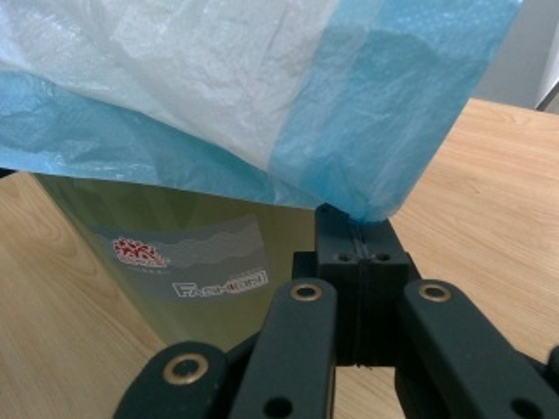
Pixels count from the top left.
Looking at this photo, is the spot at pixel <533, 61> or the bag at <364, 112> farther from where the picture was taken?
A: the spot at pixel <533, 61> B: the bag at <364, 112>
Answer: A
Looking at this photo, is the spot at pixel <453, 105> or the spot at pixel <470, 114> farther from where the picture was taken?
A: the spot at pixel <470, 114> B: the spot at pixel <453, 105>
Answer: A
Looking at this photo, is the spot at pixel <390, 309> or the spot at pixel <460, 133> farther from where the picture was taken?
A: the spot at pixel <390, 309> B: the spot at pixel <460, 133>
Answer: B
